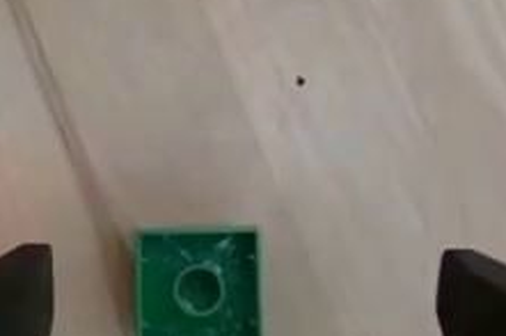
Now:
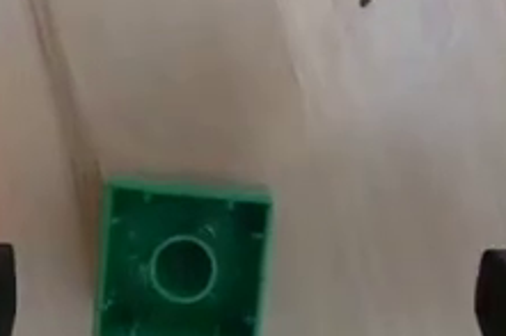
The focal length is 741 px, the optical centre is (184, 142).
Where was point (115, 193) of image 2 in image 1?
[143, 238]
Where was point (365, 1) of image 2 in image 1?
[301, 81]
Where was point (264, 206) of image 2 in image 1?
[254, 235]
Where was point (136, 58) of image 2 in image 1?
[139, 142]
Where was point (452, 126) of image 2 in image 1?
[377, 164]
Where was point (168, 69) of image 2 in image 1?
[164, 147]
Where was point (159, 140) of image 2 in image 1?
[163, 202]
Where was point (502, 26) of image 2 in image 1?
[401, 88]
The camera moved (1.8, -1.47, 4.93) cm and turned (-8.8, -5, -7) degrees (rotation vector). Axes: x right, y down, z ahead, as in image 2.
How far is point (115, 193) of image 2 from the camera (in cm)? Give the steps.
Match in image 1: (143, 238)
Lens distortion: small
With the camera's turn undone = (143, 238) rotated by (8.8, 5, 7) degrees = (203, 122)
Disparity in x = 203 - 115 = 88 px
Pixels from centre = 203 - 184 = 19 px
Depth = (focal length * move right - pixels from centre * move ahead) / disparity = (741 * 1.8 - 19 * 4.93) / 88 = (1333.8 - 93.67) / 88 = 1240.13 / 88 = 14.1 cm
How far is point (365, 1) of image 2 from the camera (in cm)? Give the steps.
Match in image 1: (301, 81)
Lens distortion: small
With the camera's turn undone = (301, 81) rotated by (8.8, 5, 7) degrees = (386, -18)
Disparity in x = 386 - 365 = 21 px
Pixels from centre = 386 - 184 = 202 px
Depth = (focal length * move right - pixels from centre * move ahead) / disparity = (741 * 1.8 - 202 * 4.93) / 21 = (1333.8 - 995.86) / 21 = 337.94 / 21 = 16.1 cm
